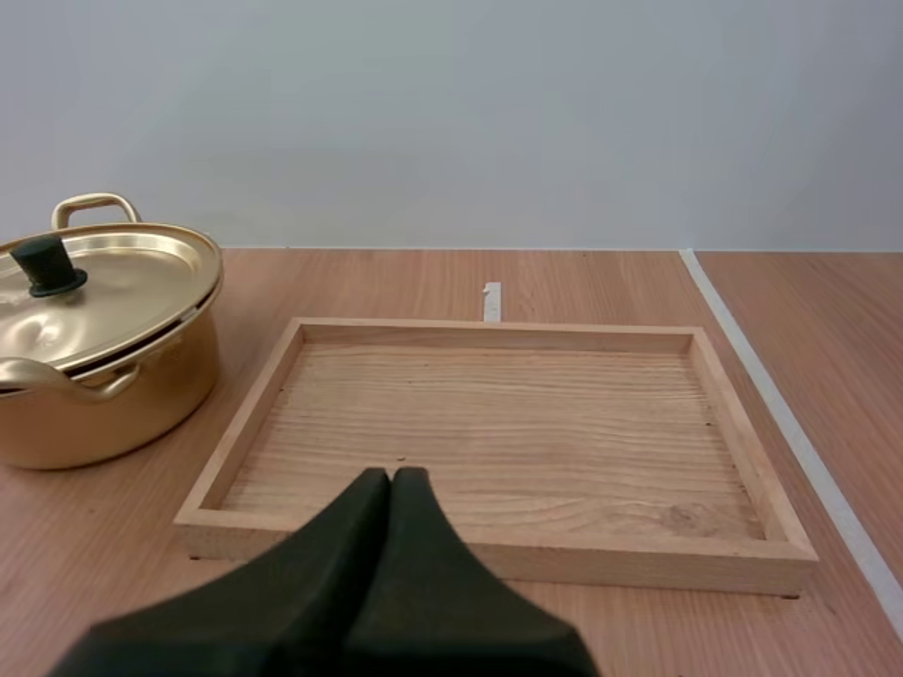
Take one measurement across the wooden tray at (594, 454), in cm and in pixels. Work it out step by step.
Actual size ≈ 25.9 cm
Edge pixels: (227, 432), (769, 463)
Size in pixels = √((769 − 227)² + (463 − 432)²) = 543 px
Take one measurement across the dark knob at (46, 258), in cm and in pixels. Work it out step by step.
Actual size ≈ 3.1 cm
Edge pixels: (35, 237), (63, 292)
Size in pixels = √((63 − 35)² + (292 − 237)²) = 62 px
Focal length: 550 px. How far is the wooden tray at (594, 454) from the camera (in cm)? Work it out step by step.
Distance = focal length × actual size / size in pixels = 550 × 25.9 / 543 = 26.2 cm
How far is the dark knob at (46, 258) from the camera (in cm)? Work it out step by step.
Distance = focal length × actual size / size in pixels = 550 × 3.1 / 62 = 27.5 cm
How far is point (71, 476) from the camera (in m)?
0.284
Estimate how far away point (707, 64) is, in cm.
38.4
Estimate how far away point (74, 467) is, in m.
0.289
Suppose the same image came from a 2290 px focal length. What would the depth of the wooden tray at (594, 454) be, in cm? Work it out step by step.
Distance = focal length × actual size / size in pixels = 2290 × 25.9 / 543 = 109.2 cm
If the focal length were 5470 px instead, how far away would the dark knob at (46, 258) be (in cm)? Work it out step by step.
Distance = focal length × actual size / size in pixels = 5470 × 3.1 / 62 = 273.5 cm
